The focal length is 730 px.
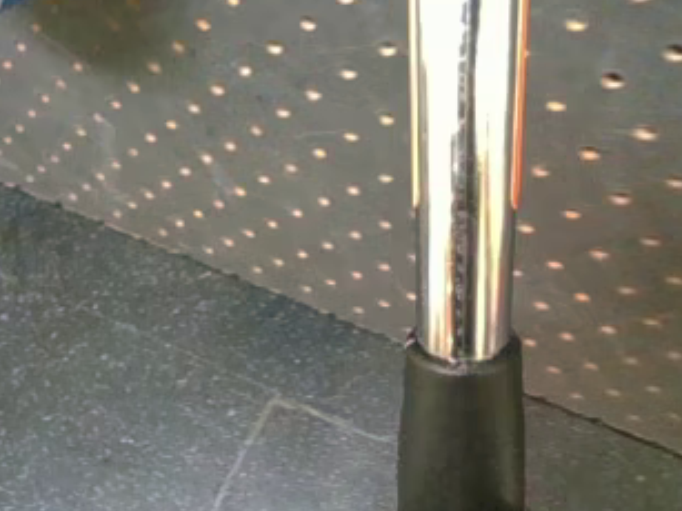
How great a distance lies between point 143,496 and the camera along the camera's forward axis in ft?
1.076

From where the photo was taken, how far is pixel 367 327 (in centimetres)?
34.0

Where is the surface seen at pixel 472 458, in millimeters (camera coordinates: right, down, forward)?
(14, 22, 76)

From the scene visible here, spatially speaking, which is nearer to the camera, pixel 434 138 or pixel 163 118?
pixel 434 138

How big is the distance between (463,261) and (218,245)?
289 millimetres

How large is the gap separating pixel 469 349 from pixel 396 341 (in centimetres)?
26.6

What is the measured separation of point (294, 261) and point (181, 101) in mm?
83

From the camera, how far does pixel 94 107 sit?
316 millimetres

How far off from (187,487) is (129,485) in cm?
2.6

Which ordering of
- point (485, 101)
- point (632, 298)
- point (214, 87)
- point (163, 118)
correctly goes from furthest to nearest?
point (163, 118) > point (214, 87) > point (632, 298) > point (485, 101)

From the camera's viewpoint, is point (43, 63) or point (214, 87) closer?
point (214, 87)

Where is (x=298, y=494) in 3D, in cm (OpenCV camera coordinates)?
(-1.8, 10.4, 31.6)

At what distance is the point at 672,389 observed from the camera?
0.865 ft

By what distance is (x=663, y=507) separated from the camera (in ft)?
0.932

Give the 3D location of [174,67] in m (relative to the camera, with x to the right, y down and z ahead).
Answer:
(-0.057, -0.065, 0.273)

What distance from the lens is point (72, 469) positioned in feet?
1.114

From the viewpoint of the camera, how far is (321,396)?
1.093 ft

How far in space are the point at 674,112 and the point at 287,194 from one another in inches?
6.10

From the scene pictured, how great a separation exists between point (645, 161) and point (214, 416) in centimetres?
22.4

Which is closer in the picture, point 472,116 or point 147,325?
point 472,116

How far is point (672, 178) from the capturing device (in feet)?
0.654

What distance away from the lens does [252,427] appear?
333 mm

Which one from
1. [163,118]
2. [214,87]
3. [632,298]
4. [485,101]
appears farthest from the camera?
[163,118]
